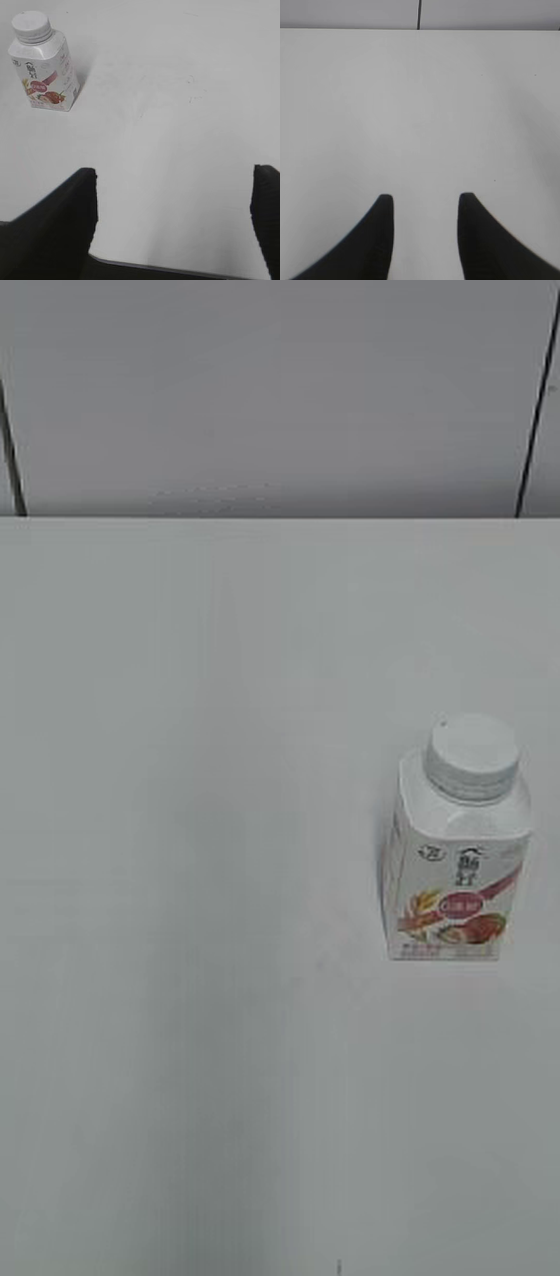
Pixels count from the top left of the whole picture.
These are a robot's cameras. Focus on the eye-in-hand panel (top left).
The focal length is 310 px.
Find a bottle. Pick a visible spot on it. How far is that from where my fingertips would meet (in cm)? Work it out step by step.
Where the fingertips would meet: at (176, 190), depth ≈ 12.1 cm
Bottle: at (43, 70), depth ≈ 37.4 cm
Forward = object depth − fingertip depth = 37.4 − 12.1 = 25.3 cm
Right of the fingertips ≈ -16.1 cm
Down from the fingertips ≈ -9.1 cm
Total distance = √(forward² + right² + down²) = √(25.3² + (-16.1)² + (-9.1)²) = 31.3 cm
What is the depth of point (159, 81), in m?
0.479
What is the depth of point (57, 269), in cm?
8.4
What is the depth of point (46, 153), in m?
0.394
